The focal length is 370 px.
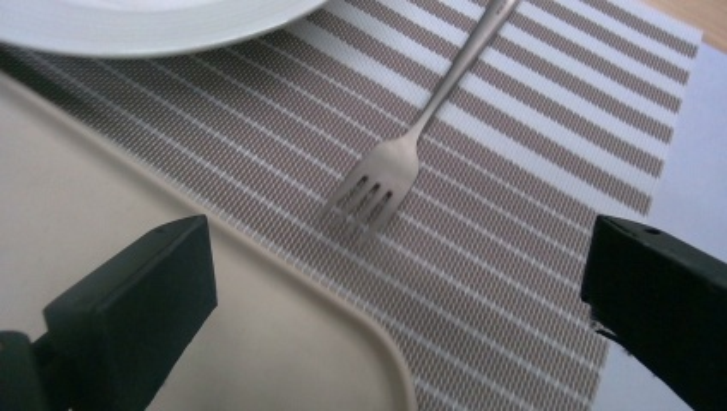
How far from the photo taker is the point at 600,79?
0.634 ft

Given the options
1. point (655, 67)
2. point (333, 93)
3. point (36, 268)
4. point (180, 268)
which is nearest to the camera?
point (180, 268)

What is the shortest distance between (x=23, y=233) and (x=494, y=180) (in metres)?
0.177

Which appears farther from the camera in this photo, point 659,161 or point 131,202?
point 659,161

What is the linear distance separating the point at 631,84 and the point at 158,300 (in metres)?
0.235

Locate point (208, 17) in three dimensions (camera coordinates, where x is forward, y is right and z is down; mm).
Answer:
(139, -58, -70)

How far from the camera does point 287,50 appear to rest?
170 mm

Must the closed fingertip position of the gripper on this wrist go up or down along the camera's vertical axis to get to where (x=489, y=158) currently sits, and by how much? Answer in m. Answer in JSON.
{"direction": "up", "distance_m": 0.027}

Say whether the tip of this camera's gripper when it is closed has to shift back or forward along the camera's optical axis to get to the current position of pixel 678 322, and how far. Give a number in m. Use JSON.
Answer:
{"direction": "back", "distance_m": 0.044}

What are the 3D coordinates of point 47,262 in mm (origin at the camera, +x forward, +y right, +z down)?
(123, -105, 19)

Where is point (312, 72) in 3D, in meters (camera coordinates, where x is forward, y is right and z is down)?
(0.168, -0.023, -0.060)

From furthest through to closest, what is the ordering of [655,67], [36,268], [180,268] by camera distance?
[655,67] → [36,268] → [180,268]

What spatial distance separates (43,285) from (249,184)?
0.073 metres

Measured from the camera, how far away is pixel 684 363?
68 millimetres

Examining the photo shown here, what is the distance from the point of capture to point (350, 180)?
0.498ft

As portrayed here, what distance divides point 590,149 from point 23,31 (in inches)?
8.87

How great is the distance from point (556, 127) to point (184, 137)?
6.57 inches

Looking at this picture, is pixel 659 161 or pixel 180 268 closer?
pixel 180 268

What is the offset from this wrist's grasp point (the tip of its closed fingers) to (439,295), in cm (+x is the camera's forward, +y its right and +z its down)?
(2.9, 2.0, 2.8)

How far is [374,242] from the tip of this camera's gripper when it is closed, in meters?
0.033

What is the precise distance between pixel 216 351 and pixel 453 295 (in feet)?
0.281

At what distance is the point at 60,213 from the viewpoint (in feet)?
0.423

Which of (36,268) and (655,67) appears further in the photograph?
(655,67)

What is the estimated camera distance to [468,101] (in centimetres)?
17.5

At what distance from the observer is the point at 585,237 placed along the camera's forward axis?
15.9cm

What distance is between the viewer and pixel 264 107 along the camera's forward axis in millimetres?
159

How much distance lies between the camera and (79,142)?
134mm
